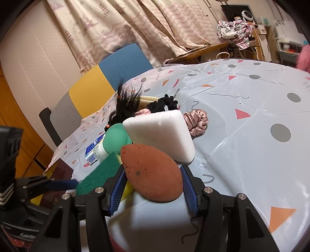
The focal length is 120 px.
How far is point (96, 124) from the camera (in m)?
0.667
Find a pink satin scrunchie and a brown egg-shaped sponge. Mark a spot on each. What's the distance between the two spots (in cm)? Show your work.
Pink satin scrunchie: pixel (196, 120), depth ≈ 13.8 cm
Brown egg-shaped sponge: pixel (151, 172), depth ≈ 9.7 cm
Gap across the image ≈ 7.3 cm
Depth gap = 13.8 − 9.7 = 4.1 cm
Distance = √(gap across the image² + depth gap²) = √(7.3² + 4.1²) = 8.4 cm
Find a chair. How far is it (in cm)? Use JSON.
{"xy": [109, 77], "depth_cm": 85.2}
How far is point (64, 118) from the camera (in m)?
0.899
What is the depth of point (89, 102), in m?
0.886
